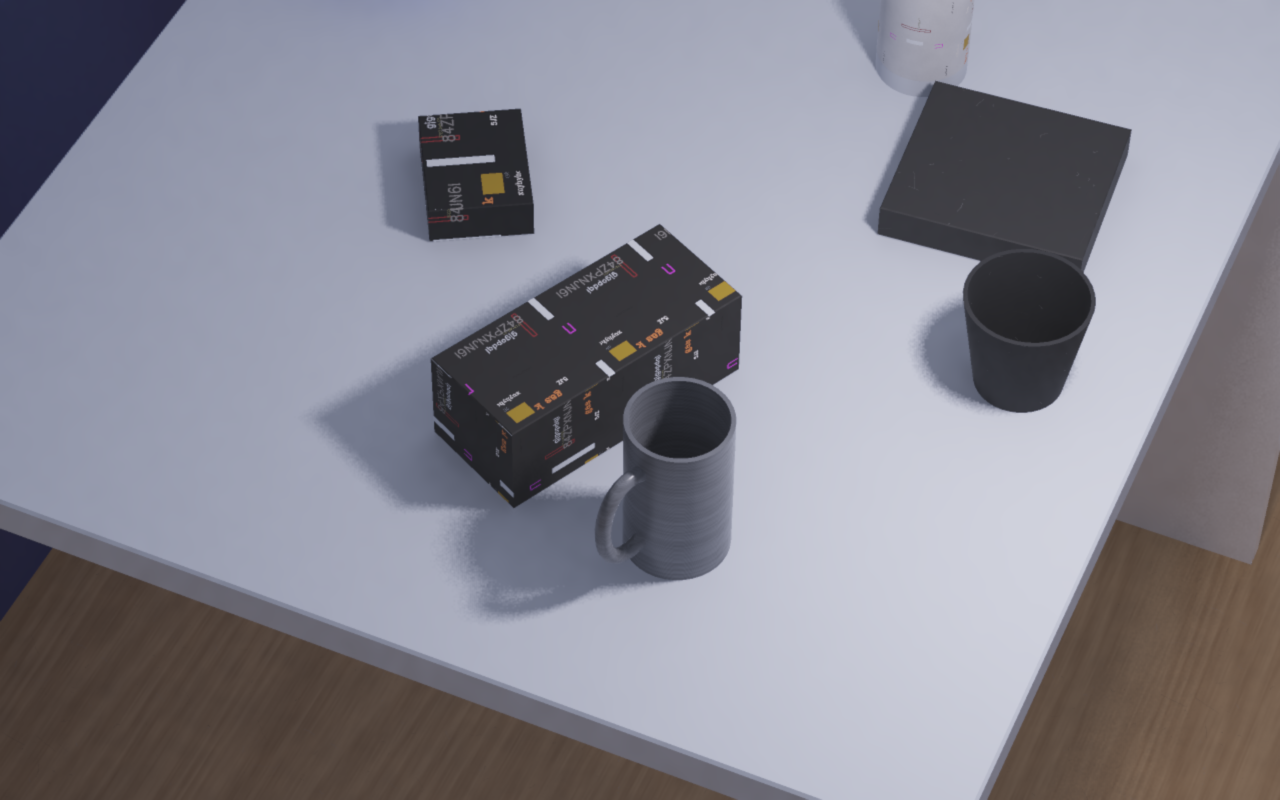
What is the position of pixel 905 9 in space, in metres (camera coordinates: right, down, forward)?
(0.180, -0.264, 2.420)

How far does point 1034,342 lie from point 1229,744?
0.793 m

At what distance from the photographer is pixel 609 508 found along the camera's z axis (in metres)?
2.118

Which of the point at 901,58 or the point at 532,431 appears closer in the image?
the point at 532,431

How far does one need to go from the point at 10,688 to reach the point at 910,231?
1.027 m

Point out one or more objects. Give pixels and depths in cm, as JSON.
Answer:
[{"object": "mug", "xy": [673, 481], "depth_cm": 212.1}]

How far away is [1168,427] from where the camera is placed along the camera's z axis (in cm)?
304.3

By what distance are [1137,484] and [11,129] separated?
1.018 meters

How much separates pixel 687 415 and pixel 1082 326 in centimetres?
25.9

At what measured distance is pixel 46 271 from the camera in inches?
92.83

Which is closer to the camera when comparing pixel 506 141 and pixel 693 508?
pixel 693 508

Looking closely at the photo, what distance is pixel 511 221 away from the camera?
237.2 centimetres

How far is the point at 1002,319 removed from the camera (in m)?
2.302

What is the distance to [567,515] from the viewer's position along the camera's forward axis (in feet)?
7.299

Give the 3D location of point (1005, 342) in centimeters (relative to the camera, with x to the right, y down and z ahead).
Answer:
(22.7, -3.6, 222.1)

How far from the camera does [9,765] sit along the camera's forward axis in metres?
2.970

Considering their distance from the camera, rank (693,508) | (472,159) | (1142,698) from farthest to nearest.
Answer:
(1142,698) > (472,159) > (693,508)

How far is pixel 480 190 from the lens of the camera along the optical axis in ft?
7.772
